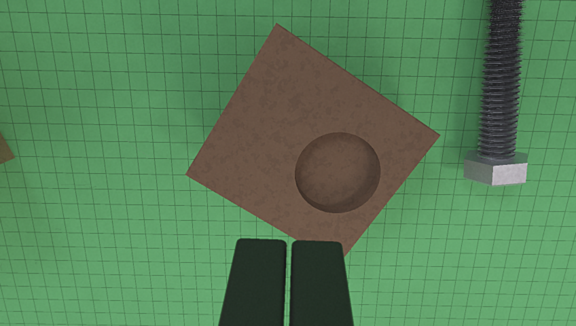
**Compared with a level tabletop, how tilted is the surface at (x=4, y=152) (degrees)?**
Approx. 90 degrees.

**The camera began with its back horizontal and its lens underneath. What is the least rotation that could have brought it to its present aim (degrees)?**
Approx. 18 degrees.

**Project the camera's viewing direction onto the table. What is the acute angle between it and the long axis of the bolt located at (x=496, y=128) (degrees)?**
Approx. 7 degrees.

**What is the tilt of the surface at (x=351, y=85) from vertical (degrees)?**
Approx. 90 degrees.

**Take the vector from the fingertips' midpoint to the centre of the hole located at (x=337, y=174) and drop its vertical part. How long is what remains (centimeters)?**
Approx. 2 cm.

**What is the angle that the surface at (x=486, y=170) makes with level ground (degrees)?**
Approx. 60 degrees.

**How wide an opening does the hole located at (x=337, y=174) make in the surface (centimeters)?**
Approx. 3 cm.

